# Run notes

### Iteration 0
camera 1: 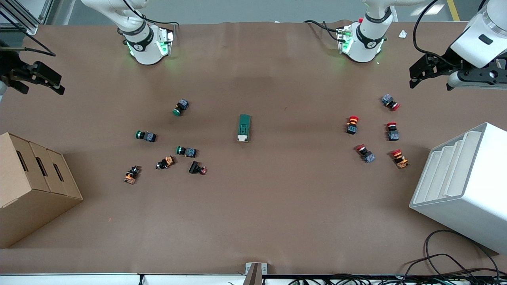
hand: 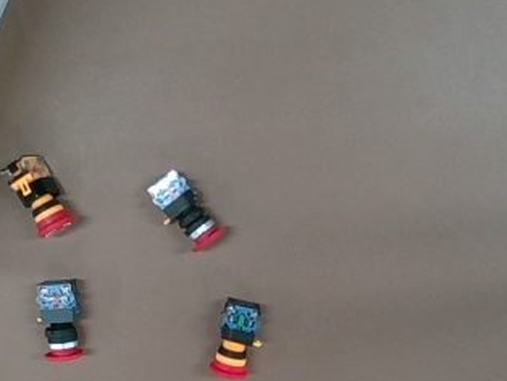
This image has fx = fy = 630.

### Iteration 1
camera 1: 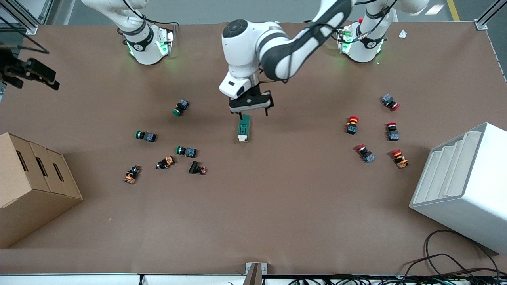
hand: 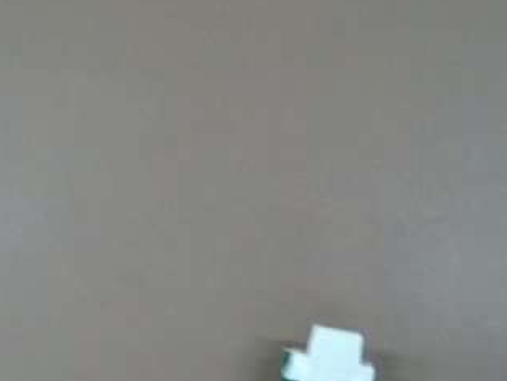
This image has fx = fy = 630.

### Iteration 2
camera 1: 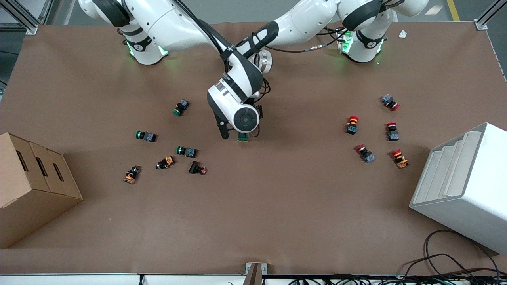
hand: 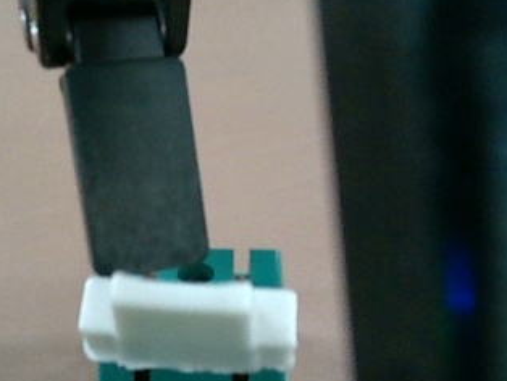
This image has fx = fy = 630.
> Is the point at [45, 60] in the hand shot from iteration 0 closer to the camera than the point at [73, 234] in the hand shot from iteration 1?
nope
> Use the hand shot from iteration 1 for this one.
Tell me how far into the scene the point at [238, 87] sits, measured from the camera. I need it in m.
0.365 m
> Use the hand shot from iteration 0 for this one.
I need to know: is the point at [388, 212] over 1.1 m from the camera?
nope
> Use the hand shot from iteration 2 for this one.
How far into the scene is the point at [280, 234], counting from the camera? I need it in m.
0.242 m
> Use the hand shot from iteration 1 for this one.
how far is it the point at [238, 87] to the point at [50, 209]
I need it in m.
0.127 m
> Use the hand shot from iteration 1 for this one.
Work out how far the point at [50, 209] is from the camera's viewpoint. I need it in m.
0.351 m
